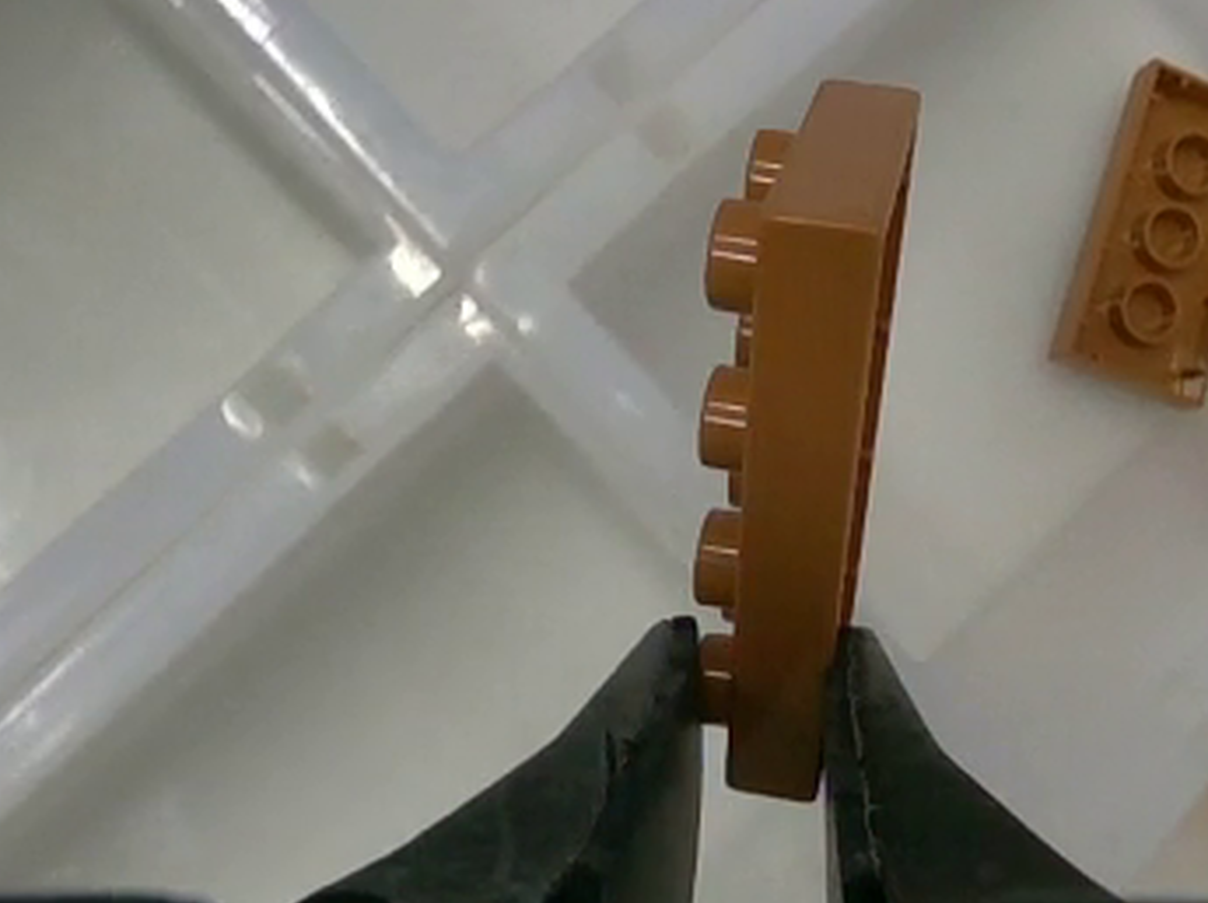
Prompt: Compute the depth of the thin orange plate in camera coordinates.
a. 0.196 m
b. 0.118 m
Response: b

Prompt: If you measured the thin orange plate with a tape, what would you get along its longest side?
a. 0.032 m
b. 0.015 m
c. 0.070 m
Response: c

Prompt: How much is the width of the thin orange plate?
Response: 0.015 m

